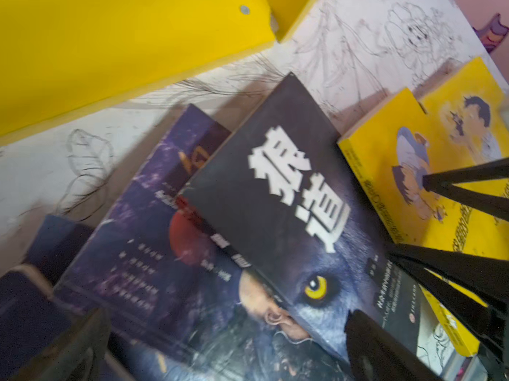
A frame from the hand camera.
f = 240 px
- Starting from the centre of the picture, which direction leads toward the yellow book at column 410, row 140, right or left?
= right
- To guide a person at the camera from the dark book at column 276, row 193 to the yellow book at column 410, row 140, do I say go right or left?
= right
